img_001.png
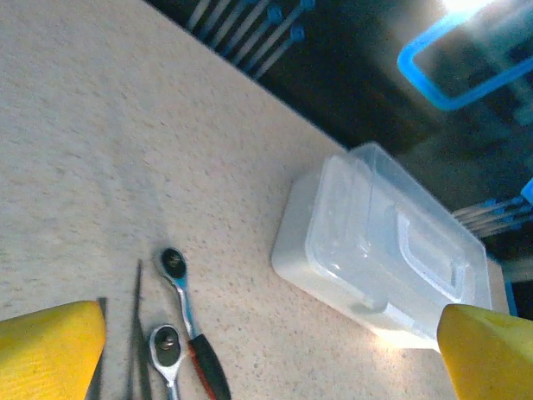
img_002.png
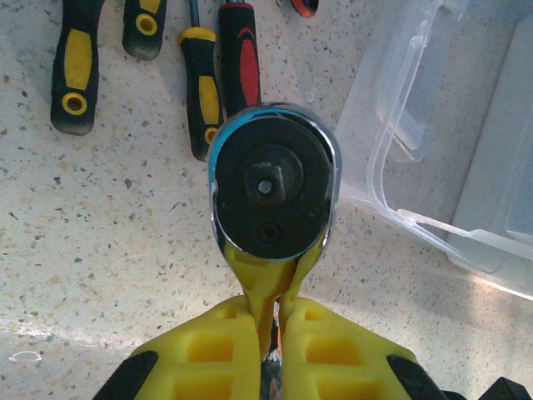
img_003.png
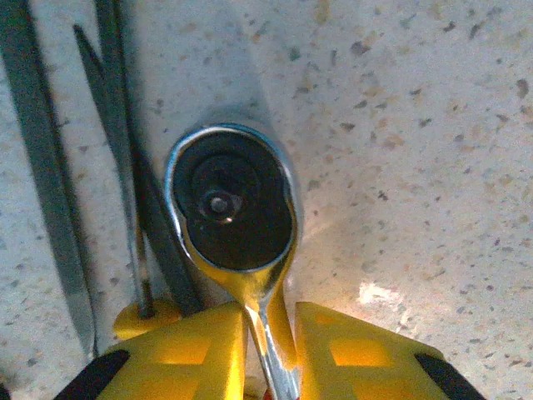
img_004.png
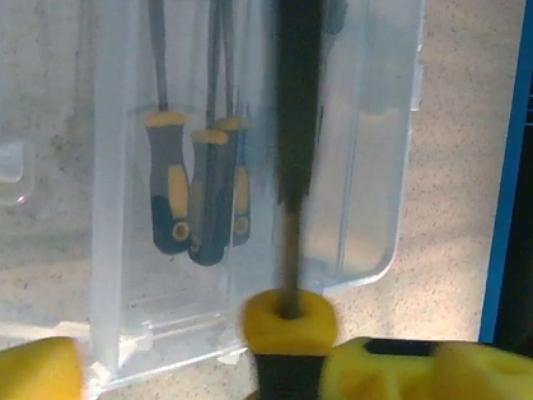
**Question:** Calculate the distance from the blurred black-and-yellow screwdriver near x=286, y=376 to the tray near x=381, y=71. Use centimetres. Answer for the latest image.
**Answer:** 29.9 centimeters

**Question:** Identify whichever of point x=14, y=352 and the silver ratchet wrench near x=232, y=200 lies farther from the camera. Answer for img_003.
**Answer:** point x=14, y=352

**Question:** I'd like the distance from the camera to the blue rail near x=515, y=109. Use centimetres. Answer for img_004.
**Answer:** 63.3 centimeters

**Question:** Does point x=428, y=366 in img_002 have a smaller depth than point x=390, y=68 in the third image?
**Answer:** no

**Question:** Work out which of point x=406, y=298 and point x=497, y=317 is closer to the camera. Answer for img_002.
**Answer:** point x=406, y=298

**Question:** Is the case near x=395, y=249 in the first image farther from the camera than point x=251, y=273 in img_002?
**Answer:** yes

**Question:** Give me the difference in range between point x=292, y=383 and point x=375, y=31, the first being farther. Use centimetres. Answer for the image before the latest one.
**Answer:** 2.3 centimeters

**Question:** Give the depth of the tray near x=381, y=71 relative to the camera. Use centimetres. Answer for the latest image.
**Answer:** 35.1 centimeters

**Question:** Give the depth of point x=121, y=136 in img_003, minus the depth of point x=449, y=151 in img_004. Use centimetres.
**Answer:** -45.2 centimeters

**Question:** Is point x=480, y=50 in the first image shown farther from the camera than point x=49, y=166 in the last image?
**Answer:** yes

